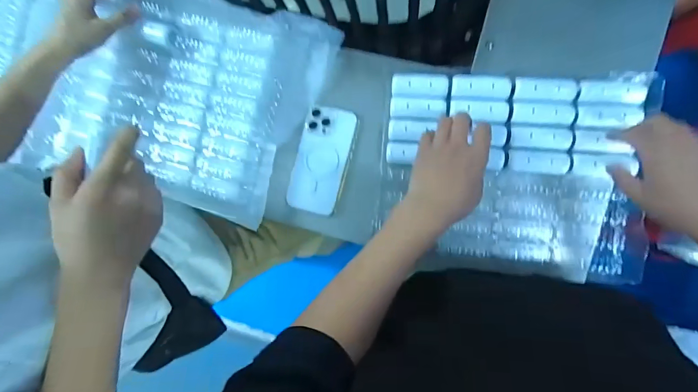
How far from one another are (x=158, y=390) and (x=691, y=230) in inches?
27.72

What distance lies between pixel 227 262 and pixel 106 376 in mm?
257

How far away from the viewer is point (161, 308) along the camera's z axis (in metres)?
0.51

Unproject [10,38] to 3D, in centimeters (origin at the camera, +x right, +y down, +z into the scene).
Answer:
(-53.6, -24.9, 59.0)

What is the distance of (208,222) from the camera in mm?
631

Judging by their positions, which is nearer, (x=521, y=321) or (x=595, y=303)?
(x=595, y=303)

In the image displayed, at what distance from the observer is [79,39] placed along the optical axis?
497 millimetres

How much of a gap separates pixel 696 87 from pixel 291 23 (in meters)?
1.39

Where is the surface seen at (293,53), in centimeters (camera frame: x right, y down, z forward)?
(-8.3, -21.5, 56.2)

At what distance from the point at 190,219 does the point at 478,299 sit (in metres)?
0.46

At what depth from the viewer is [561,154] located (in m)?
0.49

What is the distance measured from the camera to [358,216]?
580 millimetres

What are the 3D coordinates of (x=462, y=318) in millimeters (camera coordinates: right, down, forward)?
(170, 184, 557)

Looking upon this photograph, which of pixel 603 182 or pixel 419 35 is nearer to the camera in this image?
pixel 603 182

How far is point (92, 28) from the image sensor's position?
509mm

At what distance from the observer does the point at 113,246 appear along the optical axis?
0.33 m

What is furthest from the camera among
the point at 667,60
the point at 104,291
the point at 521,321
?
the point at 667,60

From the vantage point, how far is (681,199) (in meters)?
0.37

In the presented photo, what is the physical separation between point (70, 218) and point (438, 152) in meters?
0.37

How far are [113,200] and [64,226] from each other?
4.3cm

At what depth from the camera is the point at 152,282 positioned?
486 mm

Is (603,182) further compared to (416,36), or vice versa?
(416,36)

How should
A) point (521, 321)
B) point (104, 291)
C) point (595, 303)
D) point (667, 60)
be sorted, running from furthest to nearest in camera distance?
point (667, 60)
point (521, 321)
point (595, 303)
point (104, 291)
